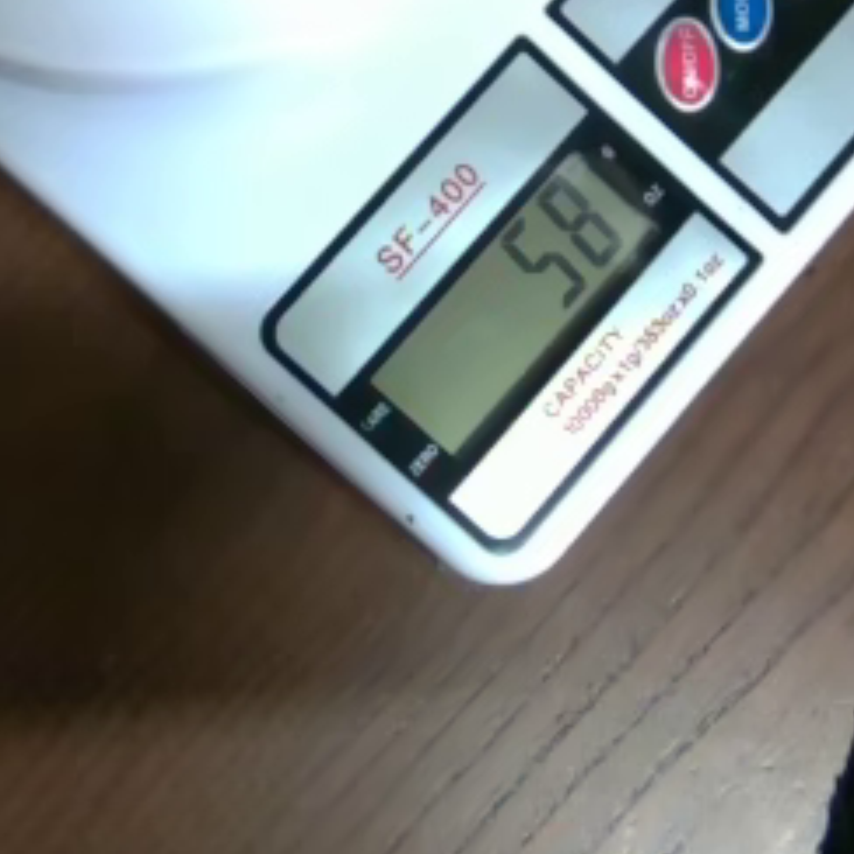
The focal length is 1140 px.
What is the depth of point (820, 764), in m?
0.191
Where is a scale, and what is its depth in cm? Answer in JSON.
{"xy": [460, 96], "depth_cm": 18.8}
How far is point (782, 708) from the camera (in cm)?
19.3
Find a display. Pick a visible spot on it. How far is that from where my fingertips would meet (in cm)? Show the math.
Where the fingertips would meet: pixel (299, 791), depth ≈ 9.5 cm
Display: pixel (568, 246), depth ≈ 18.7 cm
Ahead = object depth - fingertip depth = 18.7 - 9.5 = 9.2 cm
Right of the fingertips ≈ 4.3 cm
Down from the fingertips ≈ -5.7 cm
Total distance = sqrt(ahead^2 + right^2 + down^2) = sqrt(9.2^2 + 4.3^2 + (-5.7)^2) = 11.6 cm
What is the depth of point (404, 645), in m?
0.195
